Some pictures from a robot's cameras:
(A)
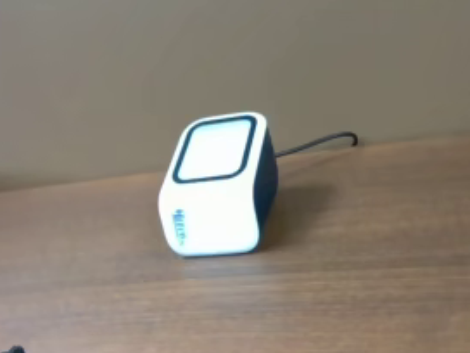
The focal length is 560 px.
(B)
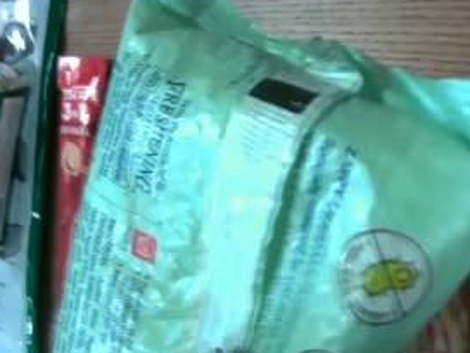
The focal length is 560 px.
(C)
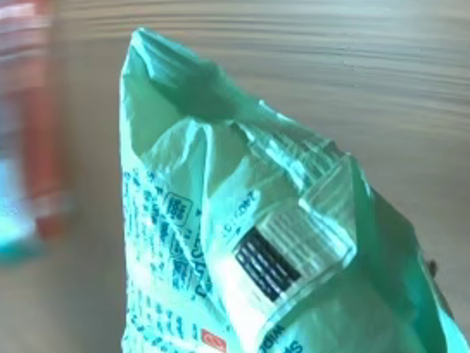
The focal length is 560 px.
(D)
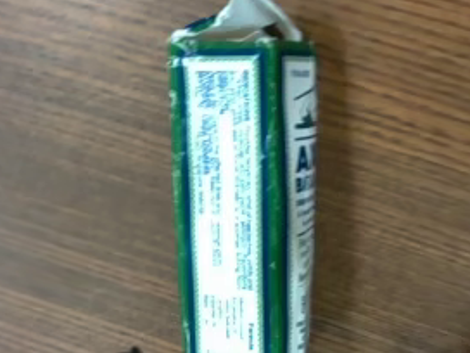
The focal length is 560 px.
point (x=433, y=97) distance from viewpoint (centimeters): 15.0
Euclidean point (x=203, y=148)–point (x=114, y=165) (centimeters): 5.2
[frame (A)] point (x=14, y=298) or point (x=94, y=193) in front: point (x=14, y=298)
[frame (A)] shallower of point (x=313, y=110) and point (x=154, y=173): point (x=313, y=110)
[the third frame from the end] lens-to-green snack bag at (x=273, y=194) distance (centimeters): 8.2
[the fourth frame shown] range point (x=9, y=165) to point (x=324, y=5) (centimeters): 11.0
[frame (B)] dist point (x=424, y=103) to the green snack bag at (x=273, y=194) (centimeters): 2.7
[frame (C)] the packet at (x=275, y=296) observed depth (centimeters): 7.8
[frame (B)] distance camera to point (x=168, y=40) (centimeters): 10.2
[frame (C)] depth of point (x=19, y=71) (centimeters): 37.6
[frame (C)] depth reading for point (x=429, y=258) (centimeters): 18.9
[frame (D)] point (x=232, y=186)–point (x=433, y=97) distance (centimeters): 6.2
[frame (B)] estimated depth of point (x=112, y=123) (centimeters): 10.4
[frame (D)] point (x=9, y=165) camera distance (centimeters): 18.6
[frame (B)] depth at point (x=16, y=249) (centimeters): 32.1
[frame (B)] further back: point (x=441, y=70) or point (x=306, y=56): point (x=441, y=70)
